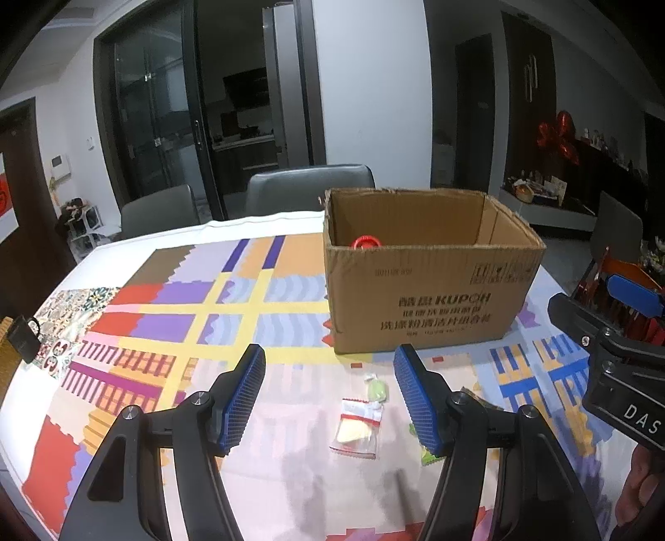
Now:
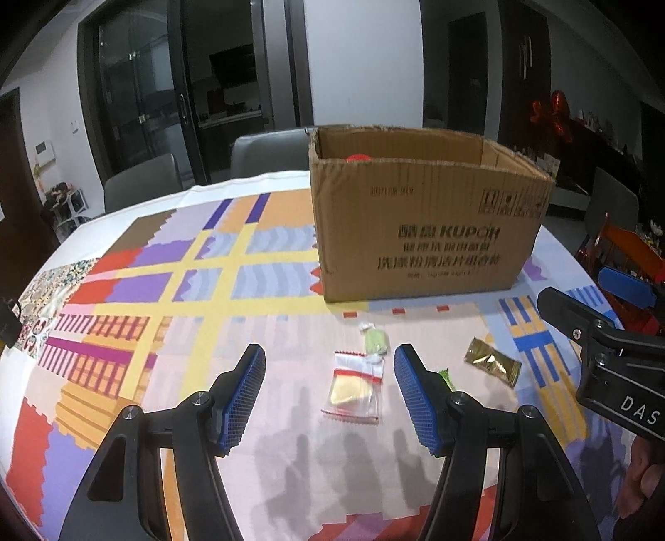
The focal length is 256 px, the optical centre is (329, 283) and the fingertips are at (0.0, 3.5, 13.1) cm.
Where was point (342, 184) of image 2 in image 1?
[351, 268]
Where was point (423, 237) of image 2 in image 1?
[421, 305]
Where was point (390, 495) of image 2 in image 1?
[383, 514]
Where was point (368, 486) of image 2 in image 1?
[365, 507]
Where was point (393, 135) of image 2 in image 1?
[400, 198]
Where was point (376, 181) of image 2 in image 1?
[380, 265]
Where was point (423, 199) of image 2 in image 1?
[421, 276]
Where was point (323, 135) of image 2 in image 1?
[335, 199]
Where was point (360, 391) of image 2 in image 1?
[362, 432]
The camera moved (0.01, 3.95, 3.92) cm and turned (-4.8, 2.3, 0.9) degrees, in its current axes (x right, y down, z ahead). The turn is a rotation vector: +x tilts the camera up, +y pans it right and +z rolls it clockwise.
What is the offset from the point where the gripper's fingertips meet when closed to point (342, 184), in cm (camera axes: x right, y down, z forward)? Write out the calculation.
Match in image 1: (351, 268)
Lens distortion: too large to triangulate
Depth by eye ≈ 17.3 cm
Right of the camera ≈ 0.9 cm
Down from the camera ≈ -7.0 cm
From the fingertips = (right, down, depth) − fingertips = (0.9, -7.0, 17.3) − (0.0, 3.5, 13.1) = (0.9, -10.5, 4.2) cm
Between the fingers? no
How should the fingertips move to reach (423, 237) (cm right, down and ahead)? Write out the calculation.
Match in image 1: (421, 305)
Lens distortion: too large to triangulate
Depth by eye ≈ 20.5 cm
Right of the camera ≈ 8.0 cm
Down from the camera ≈ -3.9 cm
From the fingertips = (right, down, depth) − fingertips = (8.0, -3.9, 20.5) − (0.0, 3.5, 13.1) = (8.0, -7.4, 7.4) cm
Between the fingers? no
